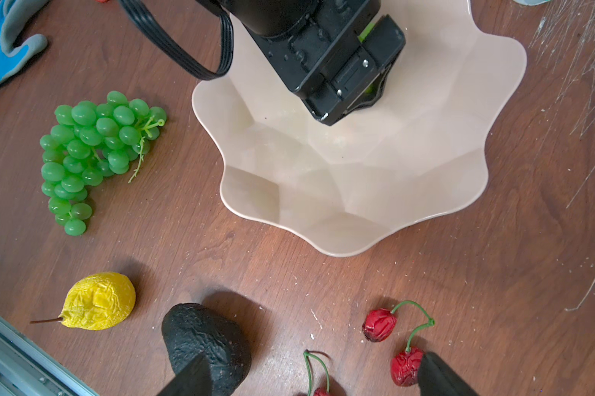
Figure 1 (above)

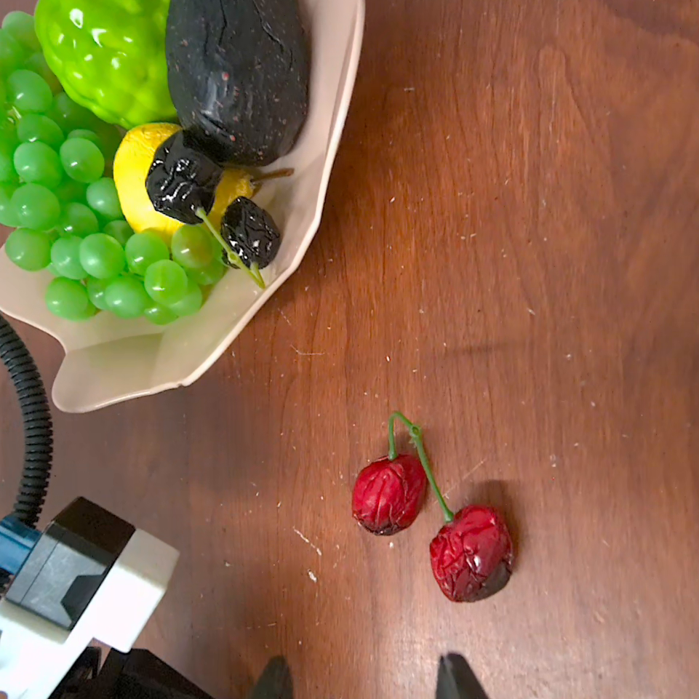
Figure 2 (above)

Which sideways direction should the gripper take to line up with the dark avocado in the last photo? left
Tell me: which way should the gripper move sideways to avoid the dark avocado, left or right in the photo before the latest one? right
